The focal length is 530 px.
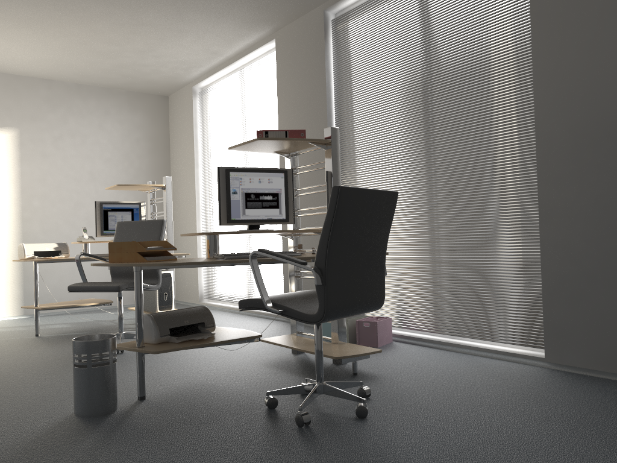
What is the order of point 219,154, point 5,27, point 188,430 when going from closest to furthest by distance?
1. point 188,430
2. point 5,27
3. point 219,154

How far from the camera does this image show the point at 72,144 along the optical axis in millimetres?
6959

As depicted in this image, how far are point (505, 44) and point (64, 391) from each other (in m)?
3.48

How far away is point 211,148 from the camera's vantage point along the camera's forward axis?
7139mm

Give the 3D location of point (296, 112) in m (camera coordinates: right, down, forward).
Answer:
(-0.12, -1.17, 5.28)

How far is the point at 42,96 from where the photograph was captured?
676 cm

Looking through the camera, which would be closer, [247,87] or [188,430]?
[188,430]

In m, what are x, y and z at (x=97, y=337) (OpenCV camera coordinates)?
(-1.10, 0.55, 2.79)

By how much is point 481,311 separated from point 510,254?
0.47m

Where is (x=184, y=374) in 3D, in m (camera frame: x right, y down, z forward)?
(-0.78, 0.90, 3.37)

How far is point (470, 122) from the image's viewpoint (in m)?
3.75

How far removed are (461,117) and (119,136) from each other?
16.8 feet

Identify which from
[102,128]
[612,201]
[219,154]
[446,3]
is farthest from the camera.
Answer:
[102,128]

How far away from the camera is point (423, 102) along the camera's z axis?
161 inches

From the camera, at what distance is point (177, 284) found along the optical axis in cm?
764

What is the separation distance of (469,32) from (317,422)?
112 inches

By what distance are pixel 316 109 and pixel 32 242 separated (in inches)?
160

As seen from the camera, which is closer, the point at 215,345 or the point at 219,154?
the point at 215,345

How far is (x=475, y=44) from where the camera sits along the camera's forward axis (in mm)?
3699

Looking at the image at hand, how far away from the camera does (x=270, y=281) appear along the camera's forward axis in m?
5.82

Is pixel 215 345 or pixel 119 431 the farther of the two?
pixel 215 345

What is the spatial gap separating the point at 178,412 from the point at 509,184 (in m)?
2.46

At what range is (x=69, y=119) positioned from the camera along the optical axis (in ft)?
22.8
